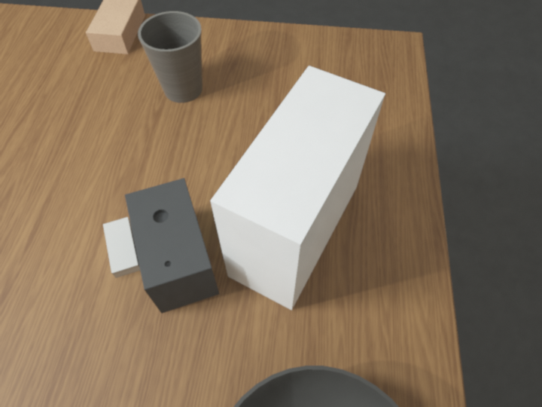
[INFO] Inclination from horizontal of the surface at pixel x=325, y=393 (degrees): 47°
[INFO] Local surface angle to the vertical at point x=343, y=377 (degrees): 15°
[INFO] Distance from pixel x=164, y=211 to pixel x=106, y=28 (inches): 13.3 inches
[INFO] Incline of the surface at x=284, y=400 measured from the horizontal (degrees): 42°
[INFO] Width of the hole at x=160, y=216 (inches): 0.6 inches
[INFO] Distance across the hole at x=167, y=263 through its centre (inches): 0.2 inches
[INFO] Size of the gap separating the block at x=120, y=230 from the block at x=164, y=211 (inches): 0.4 inches
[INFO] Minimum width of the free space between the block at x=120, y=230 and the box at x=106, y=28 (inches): 11.0 inches
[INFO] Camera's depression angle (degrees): 58°
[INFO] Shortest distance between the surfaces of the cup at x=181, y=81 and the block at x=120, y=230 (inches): 7.1 inches
